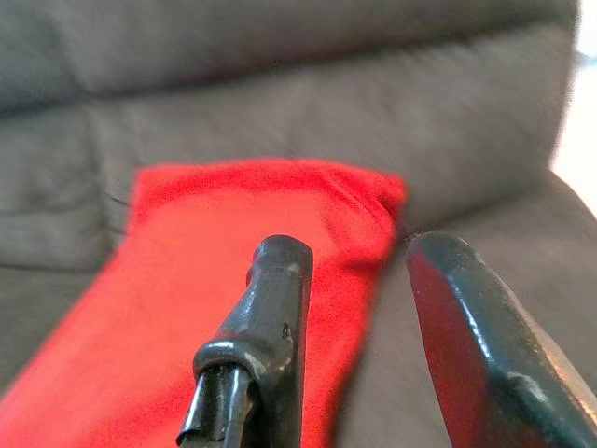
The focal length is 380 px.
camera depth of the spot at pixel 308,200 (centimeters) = 45.5
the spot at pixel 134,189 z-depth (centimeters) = 57.4
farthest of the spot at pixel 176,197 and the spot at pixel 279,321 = spot at pixel 176,197
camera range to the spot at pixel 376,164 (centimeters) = 42.0
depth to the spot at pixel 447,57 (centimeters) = 38.9
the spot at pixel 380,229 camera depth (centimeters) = 42.8
